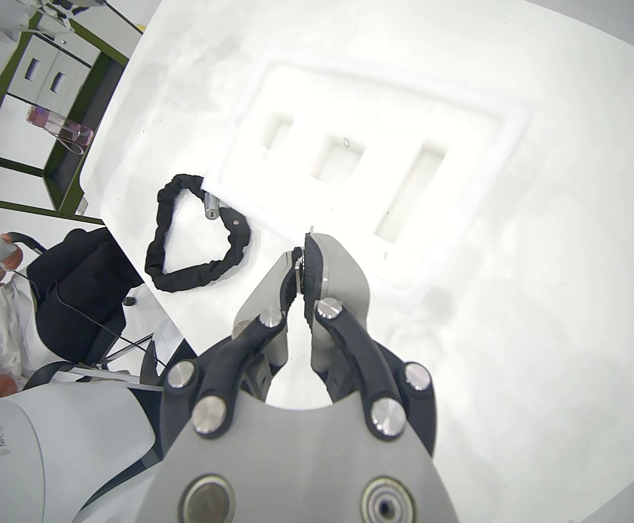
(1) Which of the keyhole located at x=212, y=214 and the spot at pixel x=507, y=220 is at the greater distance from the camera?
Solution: The keyhole located at x=212, y=214 is farther.
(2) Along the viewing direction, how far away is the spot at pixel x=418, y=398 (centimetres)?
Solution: I'd estimate 6.5 centimetres.
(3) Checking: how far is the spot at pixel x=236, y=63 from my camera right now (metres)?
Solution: 0.365 metres from the camera.
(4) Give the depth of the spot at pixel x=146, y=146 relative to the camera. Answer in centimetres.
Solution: That's 45.6 centimetres.
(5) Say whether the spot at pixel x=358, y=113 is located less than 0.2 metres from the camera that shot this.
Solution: No
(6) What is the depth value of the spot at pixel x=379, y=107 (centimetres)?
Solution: It's roughly 24.2 centimetres from the lens.
